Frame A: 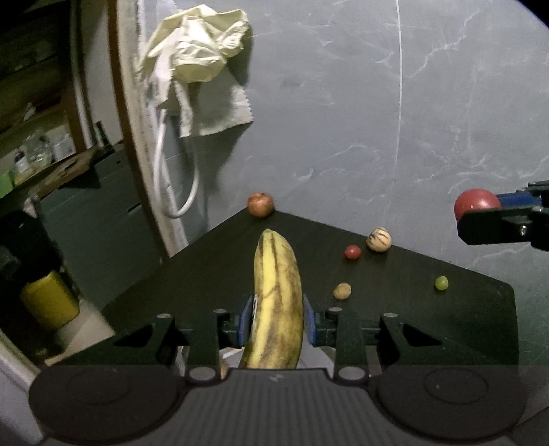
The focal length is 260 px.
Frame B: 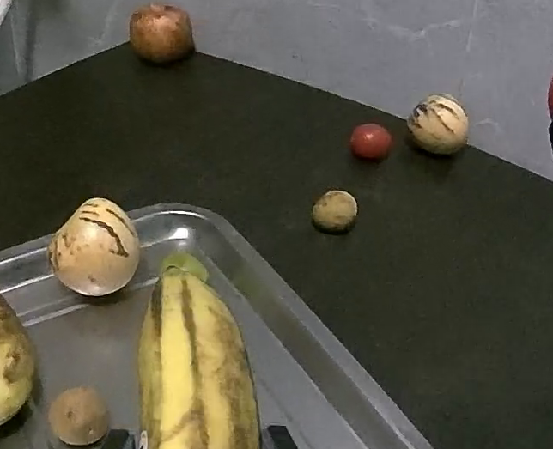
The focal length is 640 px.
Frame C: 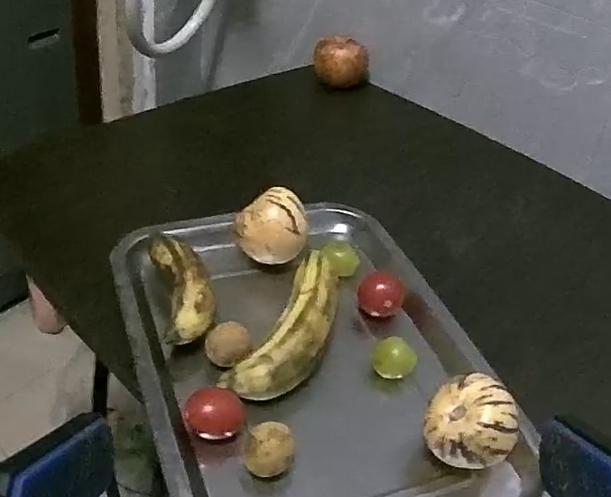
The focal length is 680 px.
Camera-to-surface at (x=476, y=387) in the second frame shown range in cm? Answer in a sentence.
It's 33.8 centimeters away.
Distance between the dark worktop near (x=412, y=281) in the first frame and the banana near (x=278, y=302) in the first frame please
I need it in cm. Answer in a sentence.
I'd say 38.7 centimeters.
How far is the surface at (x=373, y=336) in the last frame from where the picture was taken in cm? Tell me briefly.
Looks like 44.5 centimeters.
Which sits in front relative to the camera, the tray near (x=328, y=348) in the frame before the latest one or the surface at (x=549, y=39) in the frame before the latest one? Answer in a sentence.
The tray near (x=328, y=348) in the frame before the latest one is closer to the camera.
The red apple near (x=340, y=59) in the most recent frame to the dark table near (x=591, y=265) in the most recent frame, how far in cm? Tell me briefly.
Straight line: 37.7 centimeters.
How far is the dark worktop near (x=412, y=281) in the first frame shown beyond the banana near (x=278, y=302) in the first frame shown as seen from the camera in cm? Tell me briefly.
28.8 centimeters more distance.
